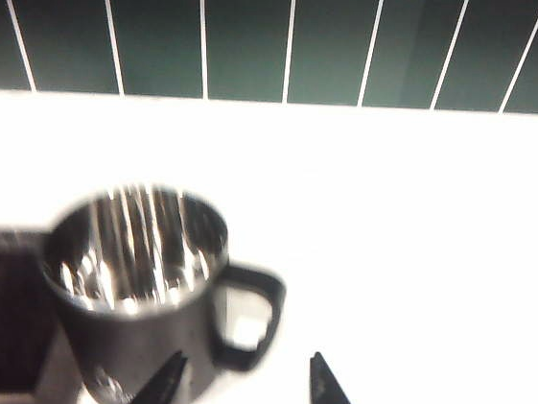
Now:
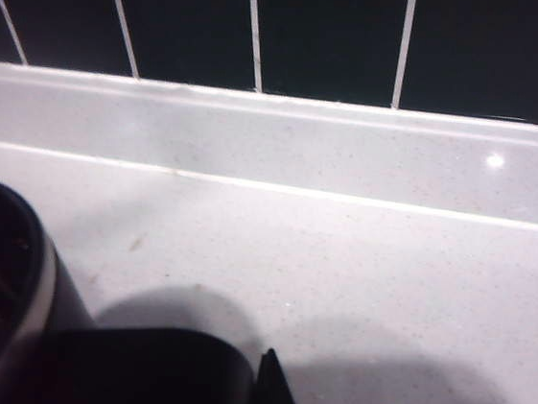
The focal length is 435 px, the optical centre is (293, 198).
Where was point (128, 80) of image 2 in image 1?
[116, 94]
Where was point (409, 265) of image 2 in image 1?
[303, 183]
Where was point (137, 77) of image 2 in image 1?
[123, 94]
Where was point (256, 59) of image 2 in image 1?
[204, 78]
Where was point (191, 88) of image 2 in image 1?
[160, 97]
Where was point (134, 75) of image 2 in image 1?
[121, 93]
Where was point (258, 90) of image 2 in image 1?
[205, 98]
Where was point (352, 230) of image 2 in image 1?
[270, 171]
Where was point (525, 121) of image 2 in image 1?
[348, 103]
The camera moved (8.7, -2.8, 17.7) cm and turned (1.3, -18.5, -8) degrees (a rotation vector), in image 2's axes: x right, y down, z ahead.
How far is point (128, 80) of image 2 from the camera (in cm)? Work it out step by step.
Match in image 1: (116, 94)
Lens distortion: small
With the camera's turn undone = (116, 94) rotated by (-1.3, 18.5, 8) degrees = (279, 99)
Parallax in x = 279 - 128 = 151 px
Pixels from centre = 279 - 293 = -14 px
Depth = (focal length * move right - pixels from centre * move ahead) / parallax = (435 * 8.7 - (-14) * 17.7) / 151 = (3784.5 - (-247.8)) / 151 = 4032.3 / 151 = 26.7 cm
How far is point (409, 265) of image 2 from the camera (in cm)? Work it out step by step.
Match in image 1: (303, 183)
Lens distortion: small
With the camera's turn undone = (303, 183) rotated by (-1.3, 18.5, 8) degrees = (451, 204)
Parallax in y = 204 - 265 = -61 px
Pixels from centre = 204 - 198 = 6 px
Depth = (focal length * move down - pixels from centre * move ahead) / parallax = (435 * (-2.8) - 6 * 17.7) / (-61) = (-1218 - 106.2) / (-61) = -1324.2 / (-61) = 21.7 cm
